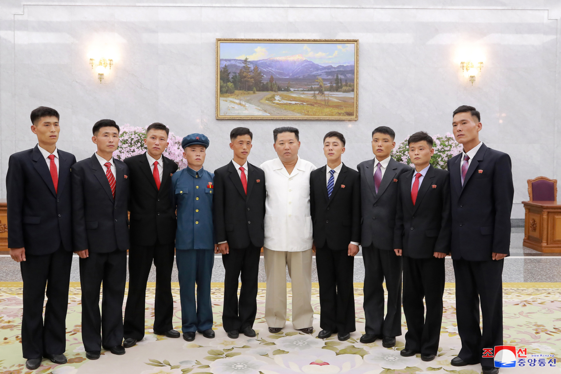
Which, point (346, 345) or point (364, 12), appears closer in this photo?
point (346, 345)

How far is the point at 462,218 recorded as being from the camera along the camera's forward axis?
2.83 meters

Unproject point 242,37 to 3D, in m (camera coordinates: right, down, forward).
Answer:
(-0.86, -3.34, 9.20)

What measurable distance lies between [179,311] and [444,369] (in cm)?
248

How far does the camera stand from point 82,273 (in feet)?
9.98

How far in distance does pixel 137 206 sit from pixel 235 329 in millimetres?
1311

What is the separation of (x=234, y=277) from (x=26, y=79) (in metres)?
8.14

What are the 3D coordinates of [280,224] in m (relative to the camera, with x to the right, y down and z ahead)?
(0.00, 0.32, 3.49)

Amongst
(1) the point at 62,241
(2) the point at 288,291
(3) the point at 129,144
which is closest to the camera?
(1) the point at 62,241

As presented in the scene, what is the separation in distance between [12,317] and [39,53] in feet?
23.4

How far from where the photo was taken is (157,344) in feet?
10.7

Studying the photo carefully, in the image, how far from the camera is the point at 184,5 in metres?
9.09

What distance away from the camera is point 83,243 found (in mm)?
2939

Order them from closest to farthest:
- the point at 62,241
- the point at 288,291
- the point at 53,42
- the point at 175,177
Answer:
the point at 62,241, the point at 175,177, the point at 288,291, the point at 53,42

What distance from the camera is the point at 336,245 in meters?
3.35

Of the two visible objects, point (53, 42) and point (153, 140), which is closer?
point (153, 140)

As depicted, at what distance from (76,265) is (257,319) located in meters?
3.40

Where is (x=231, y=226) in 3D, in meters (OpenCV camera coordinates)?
(-0.41, 0.32, 3.42)

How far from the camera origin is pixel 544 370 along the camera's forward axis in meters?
2.82

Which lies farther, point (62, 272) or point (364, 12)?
point (364, 12)

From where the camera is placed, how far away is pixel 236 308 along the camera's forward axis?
11.6ft

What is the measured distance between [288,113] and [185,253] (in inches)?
251

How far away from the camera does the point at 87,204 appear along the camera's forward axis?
9.86ft
